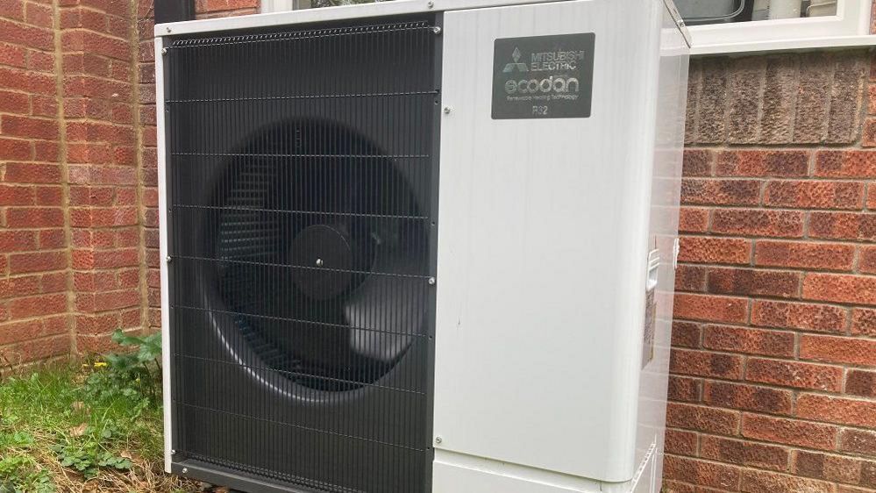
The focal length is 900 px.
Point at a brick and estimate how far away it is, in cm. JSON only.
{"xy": [804, 255], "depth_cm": 215.8}
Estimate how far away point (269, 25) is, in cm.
179.1
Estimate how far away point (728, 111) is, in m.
2.211
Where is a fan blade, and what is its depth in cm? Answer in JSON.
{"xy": [385, 316], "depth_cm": 178.1}
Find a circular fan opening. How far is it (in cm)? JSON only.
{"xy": [319, 255], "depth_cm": 180.4}
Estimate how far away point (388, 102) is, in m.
1.715
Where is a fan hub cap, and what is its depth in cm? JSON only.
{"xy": [324, 260], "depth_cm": 180.1}
